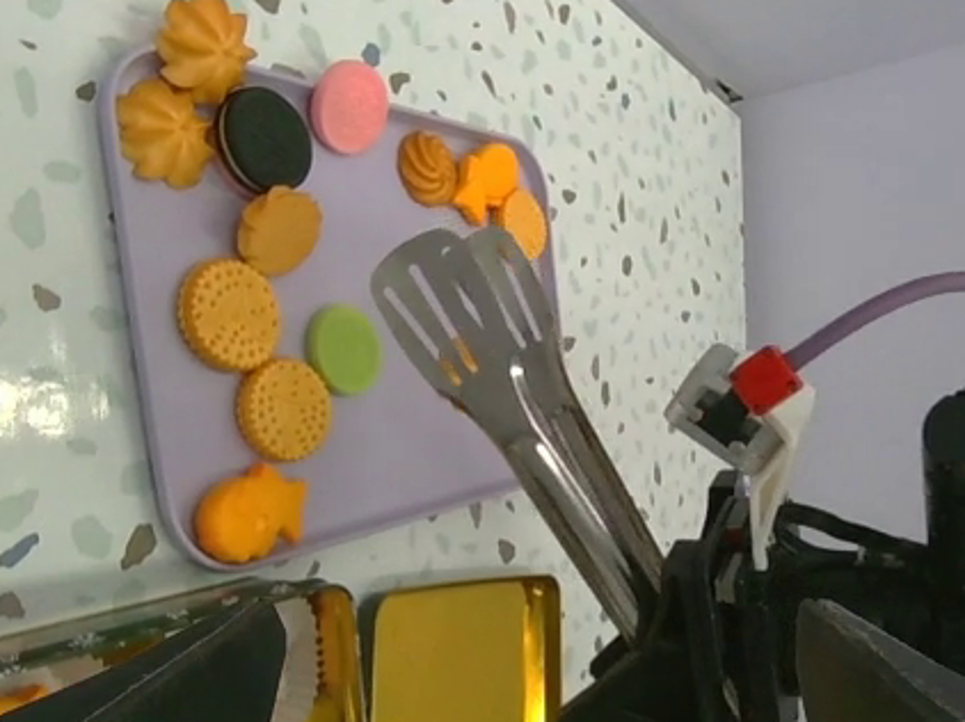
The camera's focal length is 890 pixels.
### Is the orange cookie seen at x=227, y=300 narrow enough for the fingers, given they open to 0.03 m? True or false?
false

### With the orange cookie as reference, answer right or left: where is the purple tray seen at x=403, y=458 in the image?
right

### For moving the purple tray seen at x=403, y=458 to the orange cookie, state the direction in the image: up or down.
up

